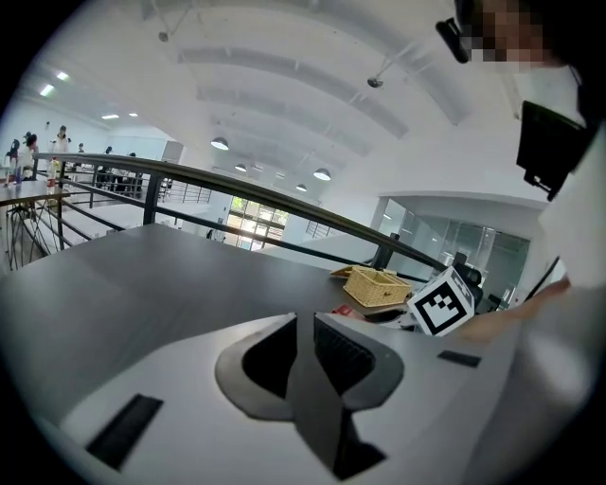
How far into the scene is the basket at (377, 283), counting from the camera? A rough figure will do. Say it as you would aloud.
=> forty-one centimetres
How far into the scene is pixel (379, 239), counting from the camera? A rough figure will do. Say it as you would aloud.
=> eighty-three centimetres
How far into the scene is pixel (249, 146), counting from the camera? A rough figure will do. Say it as you would aloud.
=> four hundred seventy-seven centimetres
How far into the scene is pixel (343, 155), counting from the camera? A rough figure will do. Say it as you would aloud.
=> four hundred forty-four centimetres
How far into the scene is pixel (424, 270), counting from the camera? A rough figure will do. Say it as you would aloud.
=> three hundred twenty-seven centimetres
